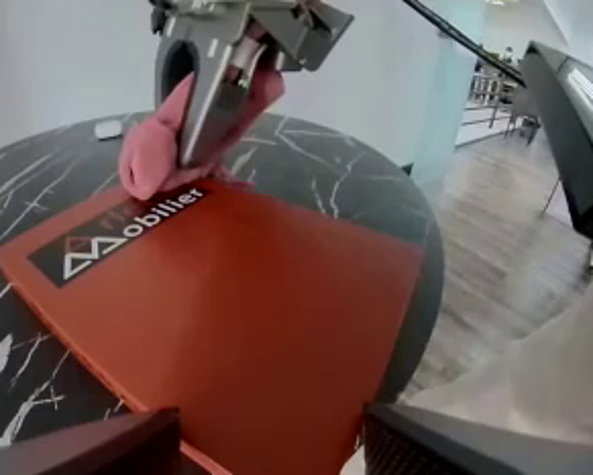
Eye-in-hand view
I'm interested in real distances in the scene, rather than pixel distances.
distance from the point at <371, 33> to the point at <510, 37> is roughly 345 cm
The direct distance between the point at <390, 443> and the point at <113, 333> works out to 11 cm.
The point at <390, 443> appears at a camera distance of 7 cm.
Of the point at <371, 33> and the point at <72, 420>, the more distant from the viewpoint is the point at <371, 33>.
In this image, the depth of the point at <296, 119> is roughly 57 cm.
In the real scene, the point at <72, 420> and the point at <296, 119> are separated by 57 cm, point to point.
